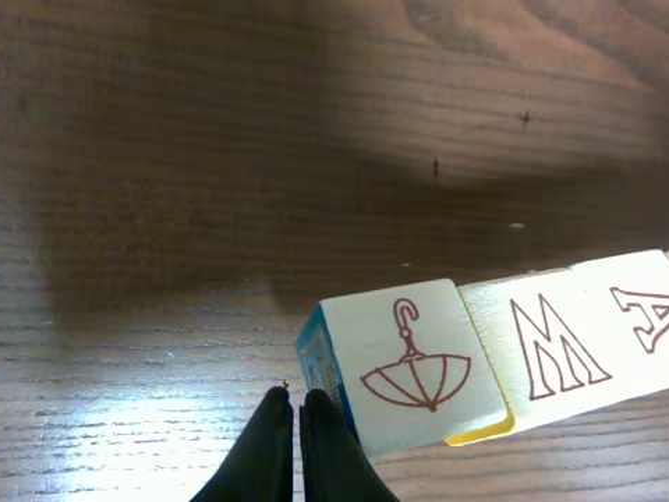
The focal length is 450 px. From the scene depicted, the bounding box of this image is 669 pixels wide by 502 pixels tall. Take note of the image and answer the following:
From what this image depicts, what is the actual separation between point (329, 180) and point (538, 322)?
0.066 metres

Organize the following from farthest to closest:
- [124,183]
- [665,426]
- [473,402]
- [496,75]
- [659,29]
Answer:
1. [665,426]
2. [659,29]
3. [496,75]
4. [124,183]
5. [473,402]

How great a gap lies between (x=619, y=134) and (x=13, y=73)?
0.640ft

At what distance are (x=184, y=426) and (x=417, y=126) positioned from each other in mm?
111

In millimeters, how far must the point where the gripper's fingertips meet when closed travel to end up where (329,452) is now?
30

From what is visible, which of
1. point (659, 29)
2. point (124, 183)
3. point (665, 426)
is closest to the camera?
point (124, 183)

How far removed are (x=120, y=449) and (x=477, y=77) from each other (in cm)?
15.3

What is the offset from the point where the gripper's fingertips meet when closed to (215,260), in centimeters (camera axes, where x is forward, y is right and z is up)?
(2.6, -2.4, 3.1)

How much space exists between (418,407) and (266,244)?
2.44 inches

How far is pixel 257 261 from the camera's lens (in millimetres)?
126

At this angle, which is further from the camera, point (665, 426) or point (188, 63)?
point (665, 426)

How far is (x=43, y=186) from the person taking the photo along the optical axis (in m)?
0.104

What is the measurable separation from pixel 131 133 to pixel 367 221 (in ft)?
0.229

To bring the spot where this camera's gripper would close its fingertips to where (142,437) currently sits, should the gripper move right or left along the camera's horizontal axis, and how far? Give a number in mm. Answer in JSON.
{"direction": "left", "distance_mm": 44}

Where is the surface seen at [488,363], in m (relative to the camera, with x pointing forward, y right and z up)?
(0.094, 0.031, -0.023)

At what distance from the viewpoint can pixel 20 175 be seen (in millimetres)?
101

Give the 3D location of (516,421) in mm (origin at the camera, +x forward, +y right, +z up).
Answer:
(92, 36, -34)

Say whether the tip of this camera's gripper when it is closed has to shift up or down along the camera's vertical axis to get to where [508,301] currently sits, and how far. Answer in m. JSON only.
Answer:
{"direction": "up", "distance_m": 0.022}

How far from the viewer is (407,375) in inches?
3.47

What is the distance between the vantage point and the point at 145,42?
4.31 inches

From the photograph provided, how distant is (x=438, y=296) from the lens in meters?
0.099

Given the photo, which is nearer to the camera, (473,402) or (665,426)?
(473,402)

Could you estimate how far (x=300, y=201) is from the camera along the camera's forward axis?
12.9 centimetres

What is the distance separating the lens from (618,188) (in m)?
0.177

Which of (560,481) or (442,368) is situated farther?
(560,481)

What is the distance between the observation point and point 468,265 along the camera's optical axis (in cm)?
15.4

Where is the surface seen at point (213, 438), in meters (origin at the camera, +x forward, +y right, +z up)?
(0.126, -0.035, -0.053)
